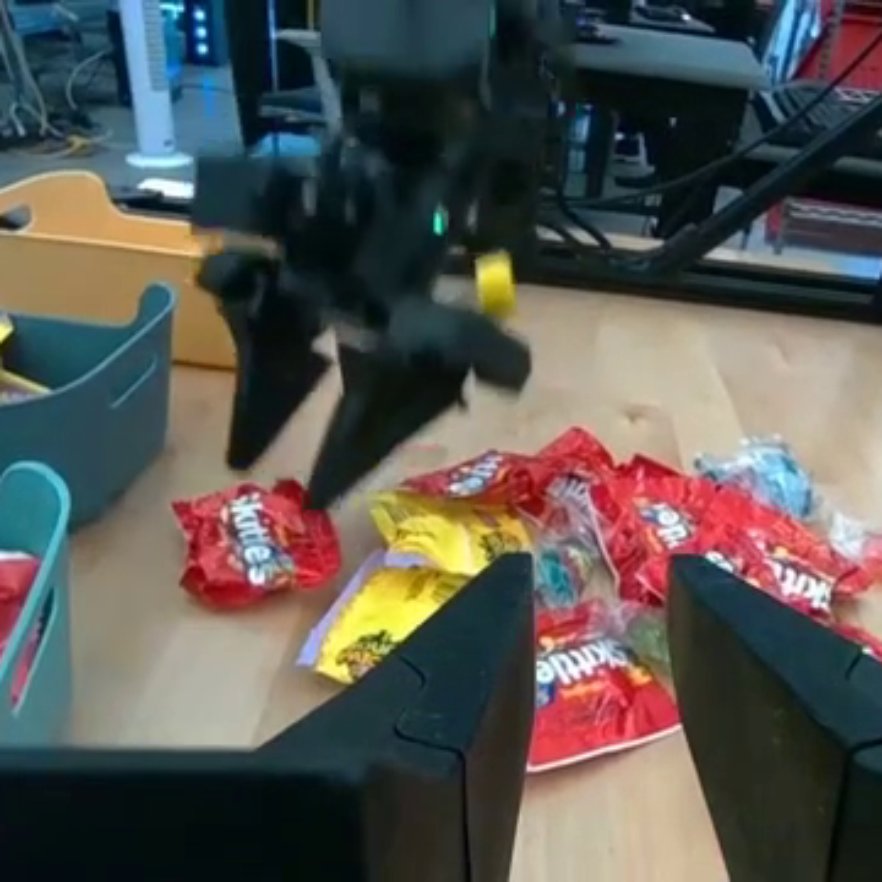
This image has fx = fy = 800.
From the wrist camera's view, on which side of the gripper, left or right, could another object sit while sharing the yellow packet at pixel (452, 535)'s side?
left

A gripper heading camera-right to come level with the yellow packet at pixel (452, 535) halts here. Which error is this, overshot or stopped short?
overshot

